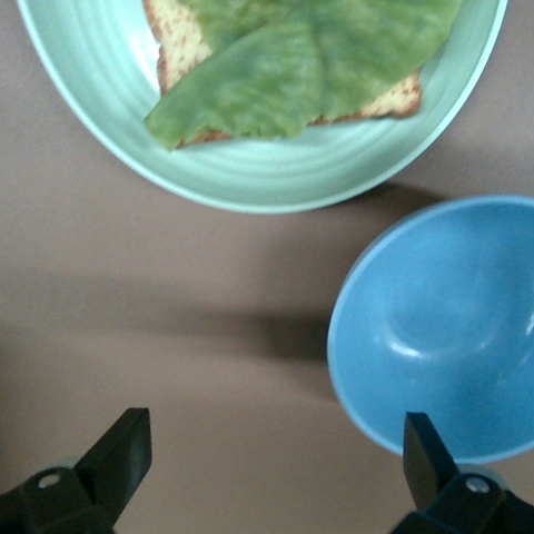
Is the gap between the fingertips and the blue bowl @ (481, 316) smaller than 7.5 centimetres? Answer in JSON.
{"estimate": false}
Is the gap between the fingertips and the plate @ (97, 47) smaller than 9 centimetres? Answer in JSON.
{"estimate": false}
